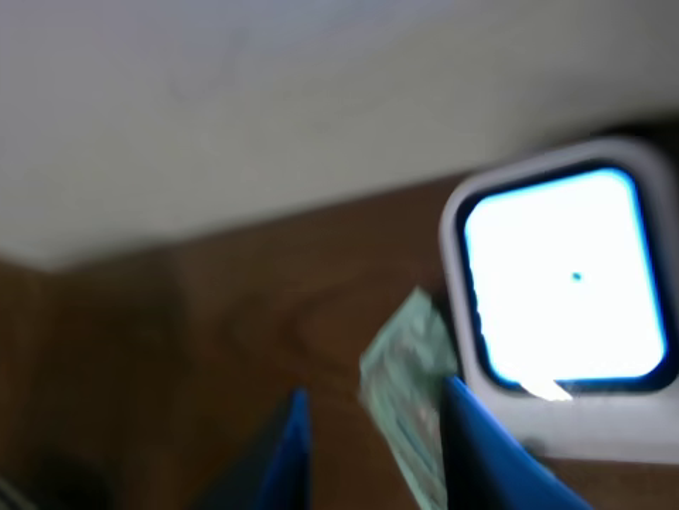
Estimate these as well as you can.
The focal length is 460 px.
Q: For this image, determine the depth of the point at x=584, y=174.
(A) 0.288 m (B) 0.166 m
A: B
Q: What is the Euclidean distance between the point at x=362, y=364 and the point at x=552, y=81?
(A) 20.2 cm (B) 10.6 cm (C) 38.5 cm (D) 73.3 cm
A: A
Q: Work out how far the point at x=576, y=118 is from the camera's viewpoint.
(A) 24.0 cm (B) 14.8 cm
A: A
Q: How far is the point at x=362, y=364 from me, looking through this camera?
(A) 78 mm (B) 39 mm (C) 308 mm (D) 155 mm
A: C
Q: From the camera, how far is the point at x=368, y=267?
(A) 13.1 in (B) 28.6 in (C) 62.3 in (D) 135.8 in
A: A
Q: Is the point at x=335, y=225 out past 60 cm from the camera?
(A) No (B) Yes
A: A
